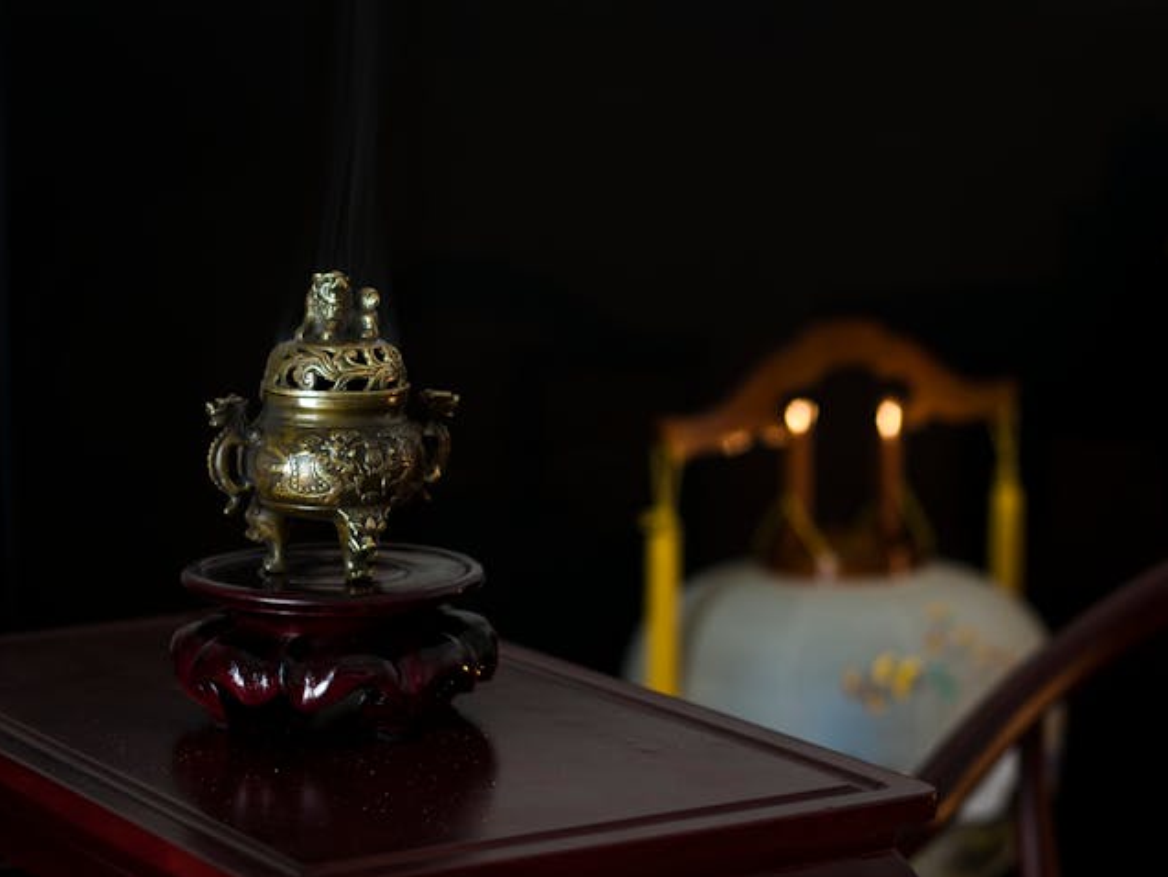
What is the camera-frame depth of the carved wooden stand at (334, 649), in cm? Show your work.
Opposite edges: (172, 639), (498, 639)
True span parallel to the image plane ≈ 14.4 cm
Apparent span = 498 − 172 = 326 px
Focal length ≈ 3700 px
Distance = focal length × true span / apparent span = 3700 × 14.4 / 326 = 163.4 cm
